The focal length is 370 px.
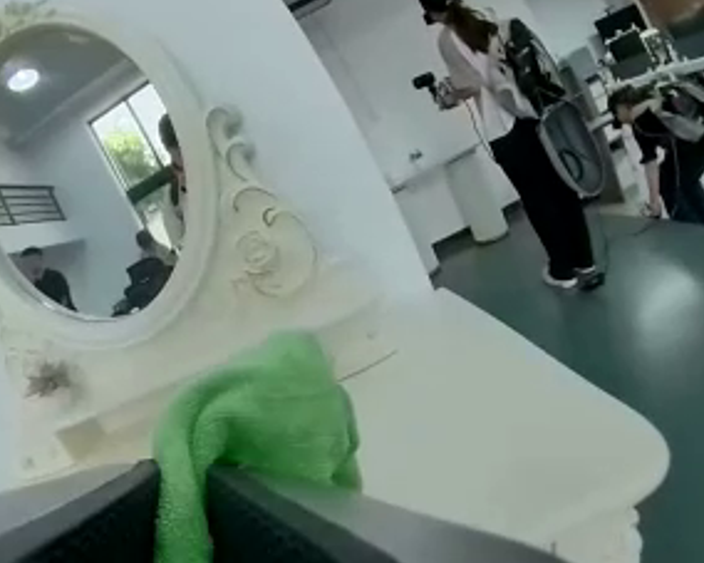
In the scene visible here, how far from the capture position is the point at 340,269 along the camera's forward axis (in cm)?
59.2

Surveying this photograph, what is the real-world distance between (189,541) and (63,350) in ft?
2.17

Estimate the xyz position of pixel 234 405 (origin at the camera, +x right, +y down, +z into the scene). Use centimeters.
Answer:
(-3.2, 3.7, 10.3)

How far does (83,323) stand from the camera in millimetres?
538

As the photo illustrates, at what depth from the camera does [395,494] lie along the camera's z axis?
0.30m

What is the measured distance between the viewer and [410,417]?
0.38 metres

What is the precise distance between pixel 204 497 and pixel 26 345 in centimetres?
71.4

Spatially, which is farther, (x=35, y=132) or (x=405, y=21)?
(x=405, y=21)

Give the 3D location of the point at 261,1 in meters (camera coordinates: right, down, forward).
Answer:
(-0.112, -0.467, 0.529)

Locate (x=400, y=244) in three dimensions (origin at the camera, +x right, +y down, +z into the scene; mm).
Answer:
(80, -60, 644)

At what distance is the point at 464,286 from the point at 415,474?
2.37 meters

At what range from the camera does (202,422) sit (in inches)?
3.84

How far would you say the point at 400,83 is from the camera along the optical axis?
10.483 feet

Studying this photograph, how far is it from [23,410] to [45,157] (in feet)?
1.76

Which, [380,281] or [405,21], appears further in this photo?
[405,21]

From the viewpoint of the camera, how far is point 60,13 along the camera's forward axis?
0.41 m

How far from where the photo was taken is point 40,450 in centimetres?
45.5

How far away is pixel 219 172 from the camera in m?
0.53

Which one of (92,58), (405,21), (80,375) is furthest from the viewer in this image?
(405,21)

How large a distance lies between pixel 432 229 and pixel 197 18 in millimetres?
3061

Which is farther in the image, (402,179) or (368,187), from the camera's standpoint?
(402,179)

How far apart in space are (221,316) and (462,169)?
3007 mm

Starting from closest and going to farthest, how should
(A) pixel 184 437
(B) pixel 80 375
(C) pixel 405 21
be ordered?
(A) pixel 184 437, (B) pixel 80 375, (C) pixel 405 21
